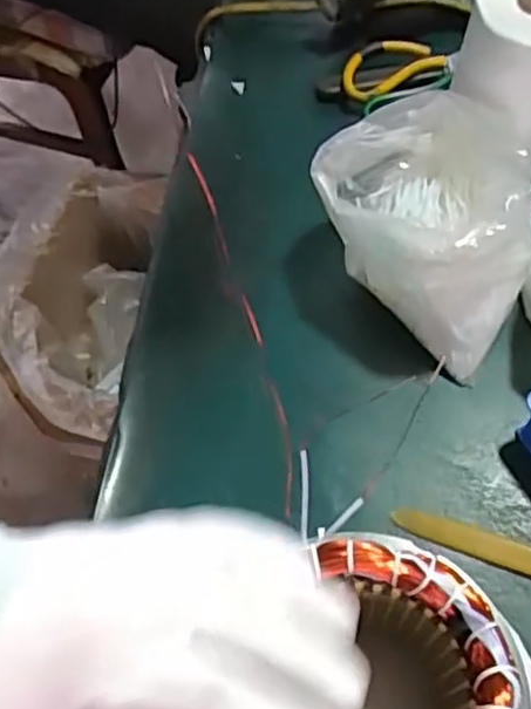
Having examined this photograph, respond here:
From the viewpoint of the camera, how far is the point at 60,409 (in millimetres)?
945

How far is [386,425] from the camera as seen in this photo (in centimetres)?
56.0

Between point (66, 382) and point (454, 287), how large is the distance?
1.972ft

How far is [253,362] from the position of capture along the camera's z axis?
1.985 feet

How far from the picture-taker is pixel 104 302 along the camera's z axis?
3.743 feet

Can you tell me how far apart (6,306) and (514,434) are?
2.344ft

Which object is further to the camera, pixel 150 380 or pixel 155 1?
pixel 155 1

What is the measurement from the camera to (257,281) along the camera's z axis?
0.631 m

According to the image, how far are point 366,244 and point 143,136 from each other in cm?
149.9

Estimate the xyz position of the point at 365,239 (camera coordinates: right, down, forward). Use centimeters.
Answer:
(7.1, -8.1, 53.3)

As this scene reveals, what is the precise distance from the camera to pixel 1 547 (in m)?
0.294

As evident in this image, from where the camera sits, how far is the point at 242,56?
0.779m

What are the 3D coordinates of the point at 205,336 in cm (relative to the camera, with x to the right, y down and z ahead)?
(-4.8, -1.4, 61.3)

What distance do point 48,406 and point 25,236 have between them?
0.868 feet

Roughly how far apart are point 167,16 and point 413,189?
0.700 m

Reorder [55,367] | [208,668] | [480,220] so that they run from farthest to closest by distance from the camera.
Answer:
[55,367]
[480,220]
[208,668]

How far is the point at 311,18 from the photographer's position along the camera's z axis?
77.6 cm

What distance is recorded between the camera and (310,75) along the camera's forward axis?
0.743 m

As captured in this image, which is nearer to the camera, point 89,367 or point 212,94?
point 212,94

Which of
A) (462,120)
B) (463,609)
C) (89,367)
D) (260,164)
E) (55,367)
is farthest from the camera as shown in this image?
(89,367)

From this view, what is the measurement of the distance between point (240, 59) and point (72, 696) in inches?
26.24

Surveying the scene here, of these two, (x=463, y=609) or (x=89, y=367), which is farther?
(x=89, y=367)

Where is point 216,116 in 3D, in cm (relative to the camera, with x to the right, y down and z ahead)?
(-4.6, -22.7, 73.4)
